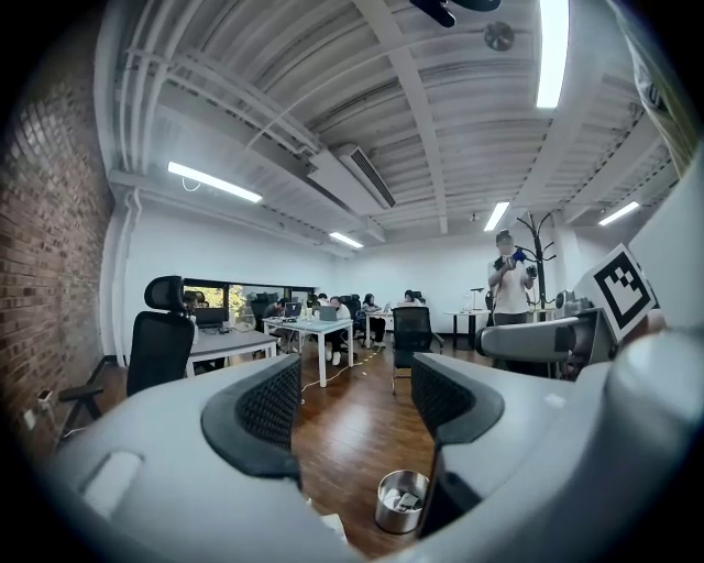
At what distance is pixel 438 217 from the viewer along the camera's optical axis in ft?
10.386

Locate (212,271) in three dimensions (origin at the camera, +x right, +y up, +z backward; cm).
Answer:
(-252.0, 9.3, -241.9)

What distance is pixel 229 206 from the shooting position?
2.153m

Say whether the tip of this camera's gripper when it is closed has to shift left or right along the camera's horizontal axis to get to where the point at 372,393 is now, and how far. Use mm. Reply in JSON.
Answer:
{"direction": "right", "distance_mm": 183}

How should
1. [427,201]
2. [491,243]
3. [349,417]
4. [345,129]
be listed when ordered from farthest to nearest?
[491,243] → [427,201] → [345,129] → [349,417]

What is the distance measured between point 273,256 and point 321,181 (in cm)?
225.8

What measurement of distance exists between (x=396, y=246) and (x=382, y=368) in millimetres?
3220

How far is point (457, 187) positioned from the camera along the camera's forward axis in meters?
2.382

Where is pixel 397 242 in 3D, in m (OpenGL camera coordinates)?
(1.153, 0.924, -4.394)

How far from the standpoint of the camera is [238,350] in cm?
102.3

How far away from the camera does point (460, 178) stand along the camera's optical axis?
214.0 cm

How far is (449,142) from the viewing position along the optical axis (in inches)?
59.58

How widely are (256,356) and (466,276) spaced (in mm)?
4678

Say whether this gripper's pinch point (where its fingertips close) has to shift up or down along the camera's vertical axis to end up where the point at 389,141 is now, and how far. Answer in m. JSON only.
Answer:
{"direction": "up", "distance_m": 1.647}

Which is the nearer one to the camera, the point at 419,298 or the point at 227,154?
the point at 227,154

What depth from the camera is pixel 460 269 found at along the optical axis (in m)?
3.599

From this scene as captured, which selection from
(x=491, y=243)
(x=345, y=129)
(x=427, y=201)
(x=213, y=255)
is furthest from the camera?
(x=491, y=243)

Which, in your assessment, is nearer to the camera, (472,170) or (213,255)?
(472,170)

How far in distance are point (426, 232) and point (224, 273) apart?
457.8 cm

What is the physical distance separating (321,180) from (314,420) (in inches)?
102.92

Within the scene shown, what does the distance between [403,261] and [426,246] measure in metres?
0.710

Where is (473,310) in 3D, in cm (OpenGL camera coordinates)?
(231.2, -67.3, -282.0)

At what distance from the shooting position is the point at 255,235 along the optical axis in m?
3.143

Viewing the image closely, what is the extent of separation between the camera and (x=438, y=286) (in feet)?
12.513

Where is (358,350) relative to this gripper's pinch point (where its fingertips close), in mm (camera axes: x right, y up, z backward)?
(48, -1390, -2968)

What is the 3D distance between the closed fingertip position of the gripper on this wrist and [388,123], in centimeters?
213.5

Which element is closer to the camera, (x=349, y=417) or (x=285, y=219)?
(x=349, y=417)
